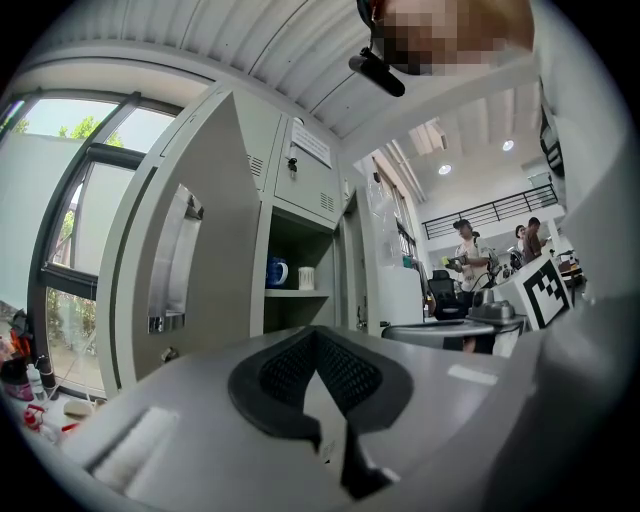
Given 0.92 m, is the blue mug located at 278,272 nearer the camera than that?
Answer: Yes
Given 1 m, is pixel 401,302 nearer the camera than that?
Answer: Yes
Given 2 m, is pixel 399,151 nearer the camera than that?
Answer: No
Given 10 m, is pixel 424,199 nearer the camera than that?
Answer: Yes
